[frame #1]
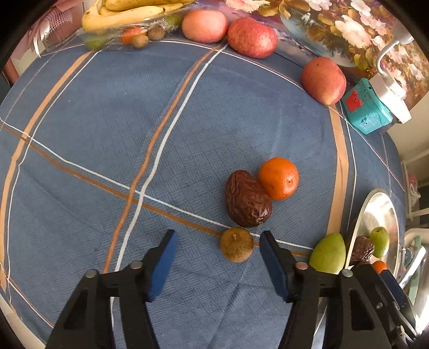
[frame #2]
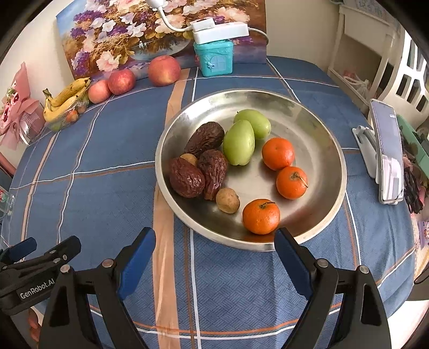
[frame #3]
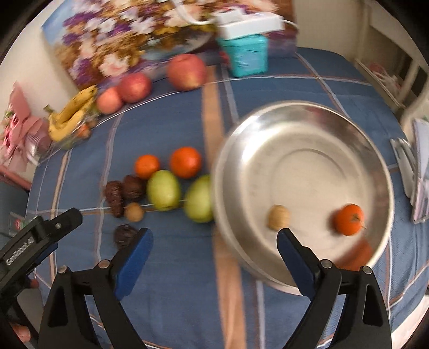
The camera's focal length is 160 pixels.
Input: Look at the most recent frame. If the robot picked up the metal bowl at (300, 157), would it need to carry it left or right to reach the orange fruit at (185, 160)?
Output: Left.
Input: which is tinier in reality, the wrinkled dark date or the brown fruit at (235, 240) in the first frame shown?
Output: The brown fruit.
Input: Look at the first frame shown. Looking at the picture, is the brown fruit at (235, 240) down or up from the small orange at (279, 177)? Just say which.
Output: Down.
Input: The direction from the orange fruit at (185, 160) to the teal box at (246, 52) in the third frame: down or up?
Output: Up.
